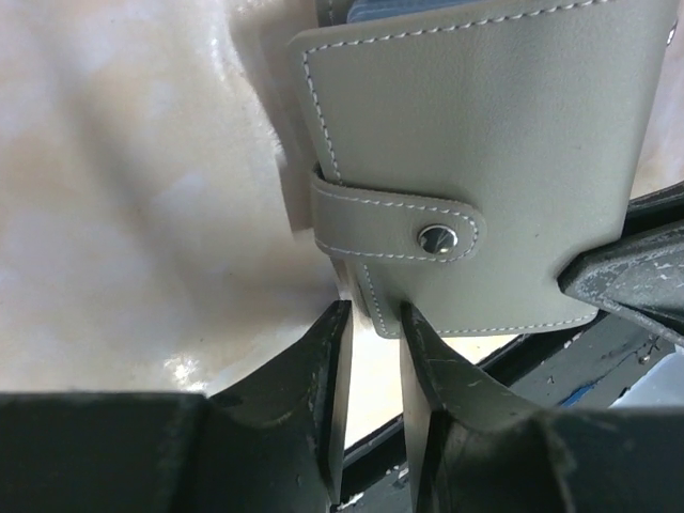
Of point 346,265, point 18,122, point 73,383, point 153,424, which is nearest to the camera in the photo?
point 153,424

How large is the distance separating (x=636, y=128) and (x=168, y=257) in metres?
0.12

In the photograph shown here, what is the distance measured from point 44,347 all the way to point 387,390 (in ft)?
0.40

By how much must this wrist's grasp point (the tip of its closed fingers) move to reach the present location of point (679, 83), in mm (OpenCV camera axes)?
(147, -100, 54)

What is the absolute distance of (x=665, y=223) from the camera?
0.422ft

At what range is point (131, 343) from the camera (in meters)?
0.12

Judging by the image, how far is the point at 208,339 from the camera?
0.13 m

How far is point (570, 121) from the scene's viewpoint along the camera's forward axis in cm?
10.4

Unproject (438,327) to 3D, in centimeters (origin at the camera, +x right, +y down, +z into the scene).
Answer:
(3.3, 2.4, 15.3)

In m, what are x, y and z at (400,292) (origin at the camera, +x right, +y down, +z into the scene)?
(0.018, 0.011, 0.142)

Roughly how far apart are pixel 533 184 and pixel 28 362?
0.13m

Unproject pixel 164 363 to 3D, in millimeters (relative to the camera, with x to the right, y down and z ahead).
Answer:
(-47, 29, 126)

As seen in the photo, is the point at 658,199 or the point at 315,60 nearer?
the point at 315,60

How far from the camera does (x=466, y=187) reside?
4.63 inches

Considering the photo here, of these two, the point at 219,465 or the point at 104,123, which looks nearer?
the point at 219,465

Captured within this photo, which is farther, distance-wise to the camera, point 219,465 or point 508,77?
point 508,77

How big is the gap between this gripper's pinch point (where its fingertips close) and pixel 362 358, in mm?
28

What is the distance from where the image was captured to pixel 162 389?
0.13m

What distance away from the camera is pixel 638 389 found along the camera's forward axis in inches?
14.19

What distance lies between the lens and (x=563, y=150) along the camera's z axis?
109 mm

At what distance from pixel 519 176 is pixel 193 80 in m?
0.08

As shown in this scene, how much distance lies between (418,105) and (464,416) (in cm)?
7.1

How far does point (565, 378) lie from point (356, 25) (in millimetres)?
263

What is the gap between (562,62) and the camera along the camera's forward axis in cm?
9.6

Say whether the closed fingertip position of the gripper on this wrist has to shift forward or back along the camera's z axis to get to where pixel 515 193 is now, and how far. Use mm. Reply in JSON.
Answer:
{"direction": "back", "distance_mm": 31}

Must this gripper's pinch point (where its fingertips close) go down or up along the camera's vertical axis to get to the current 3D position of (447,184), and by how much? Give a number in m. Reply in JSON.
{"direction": "up", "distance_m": 0.038}

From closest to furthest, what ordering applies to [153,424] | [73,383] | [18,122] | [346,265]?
[153,424]
[18,122]
[73,383]
[346,265]
